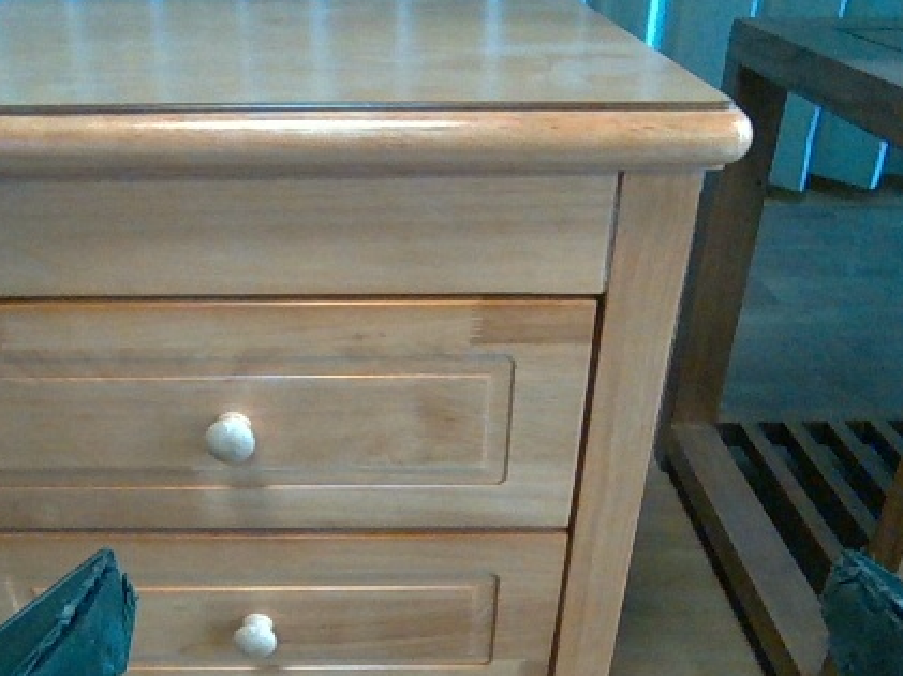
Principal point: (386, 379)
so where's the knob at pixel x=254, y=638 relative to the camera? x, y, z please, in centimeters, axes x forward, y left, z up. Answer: (51.2, 8.0, -15.5)
